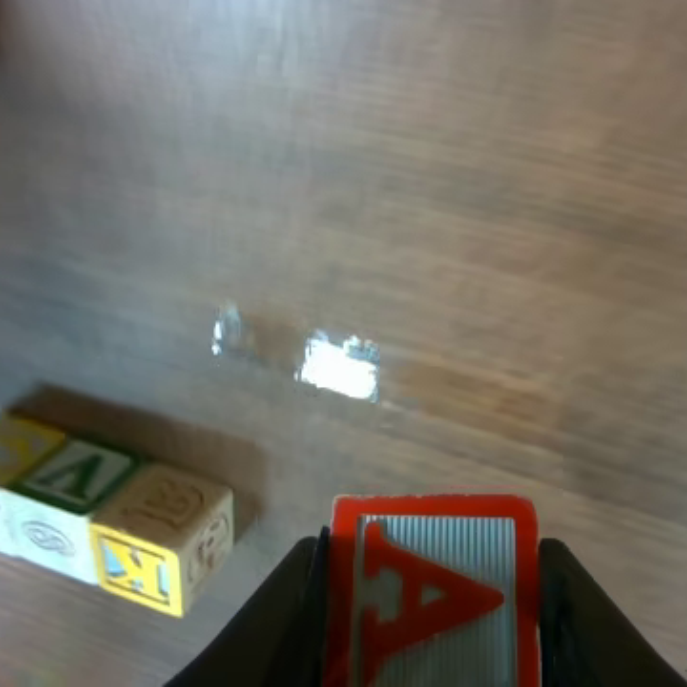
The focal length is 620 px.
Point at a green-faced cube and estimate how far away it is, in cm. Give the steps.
Position in the image: (62, 493)
Edge pixels: (43, 564), (88, 442)
Size in pixels = sqrt((88 - 43)**2 + (564 - 442)**2) = 130 px
Real size ~ 3.9 cm
Distance from the camera = focal length * real size / size in pixels = 620 * 3.9 / 130 = 18.6 cm
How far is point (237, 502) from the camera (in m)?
0.203
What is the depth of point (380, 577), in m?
0.083
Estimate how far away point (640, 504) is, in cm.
16.2
